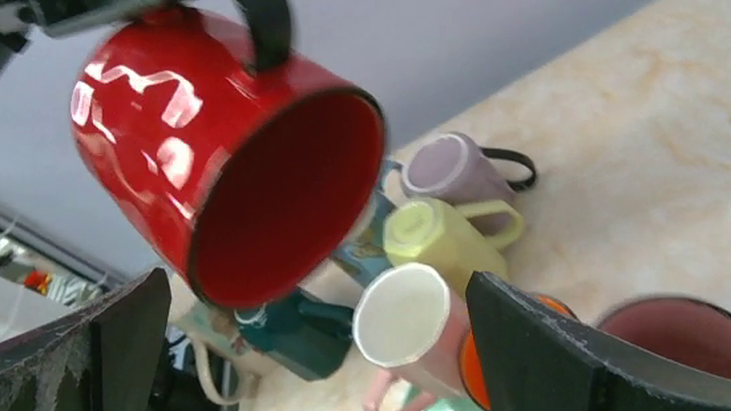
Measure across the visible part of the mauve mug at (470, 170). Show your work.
Actual size ≈ 12.5 cm
Endpoints: (409, 159), (533, 183)
Apparent size = √((533 − 409)² + (183 − 159)²) = 126 px
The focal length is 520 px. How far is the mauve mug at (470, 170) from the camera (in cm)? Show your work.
Distance from the camera = focal length × actual size / apparent size = 520 × 12.5 / 126 = 51.6 cm
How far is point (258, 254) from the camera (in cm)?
19.6
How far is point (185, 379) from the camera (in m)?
0.609
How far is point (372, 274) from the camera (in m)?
0.520
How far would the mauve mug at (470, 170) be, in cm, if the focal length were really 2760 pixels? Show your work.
Distance from the camera = focal length × actual size / apparent size = 2760 × 12.5 / 126 = 273.8 cm
